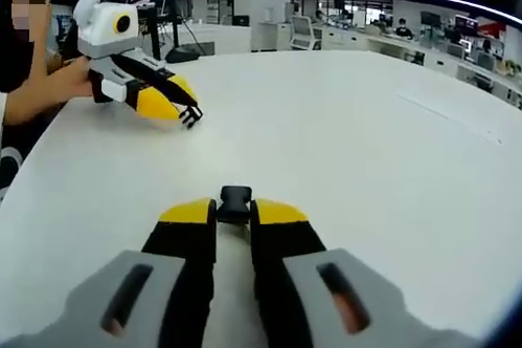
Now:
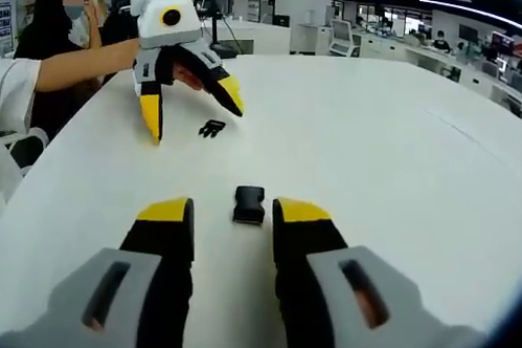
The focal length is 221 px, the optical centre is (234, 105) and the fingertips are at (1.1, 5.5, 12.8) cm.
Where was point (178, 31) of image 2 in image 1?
[126, 38]
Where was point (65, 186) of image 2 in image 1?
[47, 200]
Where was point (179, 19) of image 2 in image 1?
[128, 25]
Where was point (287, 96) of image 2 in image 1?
[251, 93]
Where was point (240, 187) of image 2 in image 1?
[225, 186]
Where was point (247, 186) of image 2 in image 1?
[232, 185]
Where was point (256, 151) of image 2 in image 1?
[224, 149]
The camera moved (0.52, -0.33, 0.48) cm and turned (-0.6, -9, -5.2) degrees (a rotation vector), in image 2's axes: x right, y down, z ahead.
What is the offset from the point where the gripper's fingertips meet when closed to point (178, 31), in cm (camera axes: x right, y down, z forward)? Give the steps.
In image 1: (126, 38)
Lens distortion: too large to triangulate
Depth ≈ 26.7 cm
Right of the camera ≈ -7.3 cm
Down from the camera ≈ -9.5 cm
Offset = (right, down, depth) − fingertips = (-7.3, -9.5, 26.7) − (1.1, 5.5, 12.8) = (-8.4, -15.0, 13.9) cm
Would closing now pinch that exact spot? no
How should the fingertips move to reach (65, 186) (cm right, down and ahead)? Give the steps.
In image 1: (47, 200)
Lens distortion: too large to triangulate
Depth ≈ 14.1 cm
Right of the camera ≈ -14.8 cm
Down from the camera ≈ 7.0 cm
Offset = (right, down, depth) − fingertips = (-14.8, 7.0, 14.1) − (1.1, 5.5, 12.8) = (-15.9, 1.5, 1.3) cm
Would closing now pinch that exact spot? no
